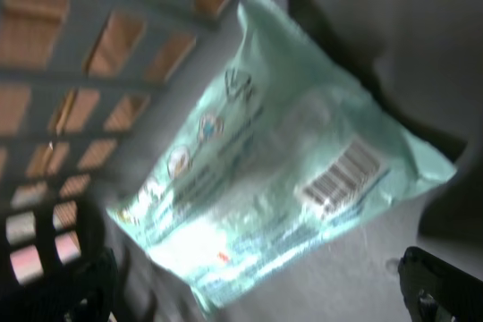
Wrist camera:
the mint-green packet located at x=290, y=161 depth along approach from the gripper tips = 16 millimeters.
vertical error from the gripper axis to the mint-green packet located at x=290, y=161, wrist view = 30 millimeters up.
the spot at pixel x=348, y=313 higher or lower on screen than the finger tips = Lower.
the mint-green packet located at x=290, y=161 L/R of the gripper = Right.
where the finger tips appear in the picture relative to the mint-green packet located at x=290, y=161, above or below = Below.
